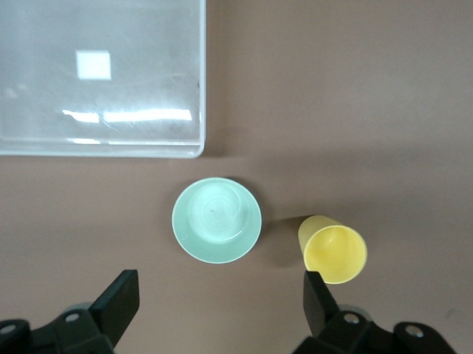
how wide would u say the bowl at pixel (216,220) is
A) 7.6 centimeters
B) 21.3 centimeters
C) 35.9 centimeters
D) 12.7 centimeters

D) 12.7 centimeters

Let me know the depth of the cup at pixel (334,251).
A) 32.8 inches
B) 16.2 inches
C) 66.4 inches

B) 16.2 inches

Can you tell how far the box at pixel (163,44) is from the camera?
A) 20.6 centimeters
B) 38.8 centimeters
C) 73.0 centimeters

B) 38.8 centimeters

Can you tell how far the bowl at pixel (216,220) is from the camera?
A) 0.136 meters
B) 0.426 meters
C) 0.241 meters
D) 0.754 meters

B) 0.426 meters

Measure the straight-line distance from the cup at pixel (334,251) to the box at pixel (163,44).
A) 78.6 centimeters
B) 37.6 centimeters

B) 37.6 centimeters

